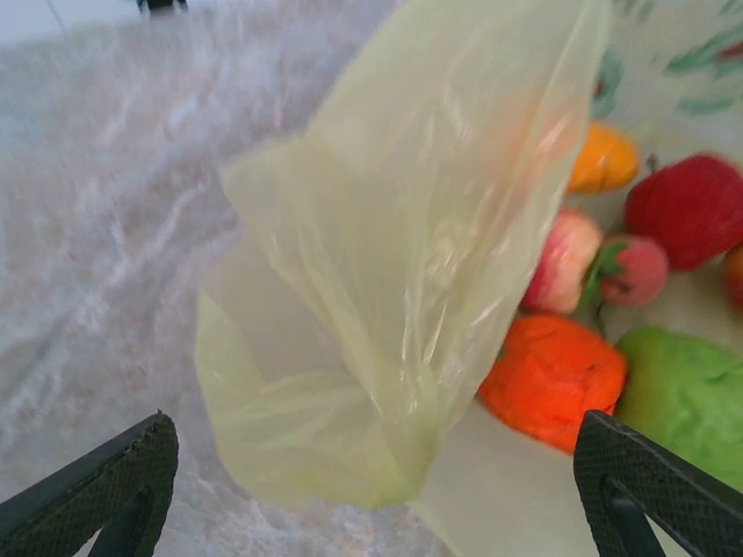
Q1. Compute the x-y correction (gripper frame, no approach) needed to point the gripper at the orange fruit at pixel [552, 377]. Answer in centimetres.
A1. 7.7 right and 5.5 down

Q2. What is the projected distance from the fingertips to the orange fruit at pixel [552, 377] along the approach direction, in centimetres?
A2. 8.6

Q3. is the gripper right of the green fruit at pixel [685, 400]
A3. No.

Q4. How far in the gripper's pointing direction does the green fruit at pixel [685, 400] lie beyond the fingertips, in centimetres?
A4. 7.1

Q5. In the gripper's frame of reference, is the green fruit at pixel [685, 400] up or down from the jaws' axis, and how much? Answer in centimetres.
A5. 5.5 down

